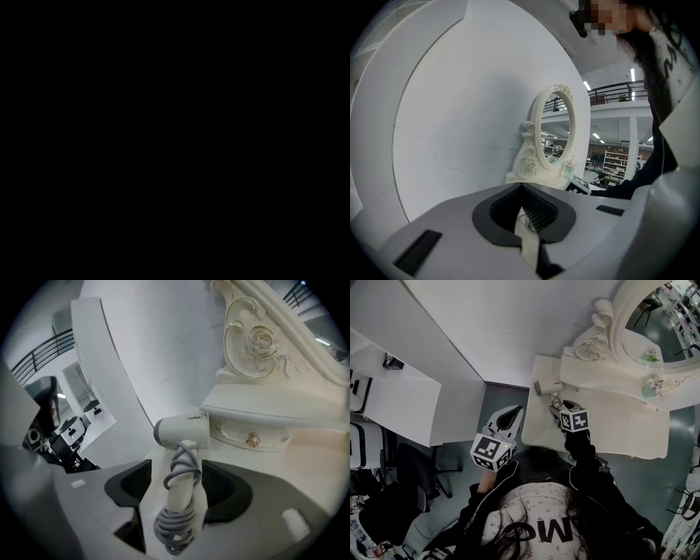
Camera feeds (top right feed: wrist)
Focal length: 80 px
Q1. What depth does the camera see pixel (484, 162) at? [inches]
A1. The camera is 15.2 in from pixel (484, 162).

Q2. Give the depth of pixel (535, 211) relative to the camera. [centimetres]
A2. Around 7.6 cm.

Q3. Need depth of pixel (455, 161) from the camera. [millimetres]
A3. About 311 mm.

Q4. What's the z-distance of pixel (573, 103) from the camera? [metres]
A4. Roughly 0.688 m.

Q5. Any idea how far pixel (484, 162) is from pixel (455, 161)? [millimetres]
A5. The distance is about 140 mm.

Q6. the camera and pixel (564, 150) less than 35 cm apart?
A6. No.

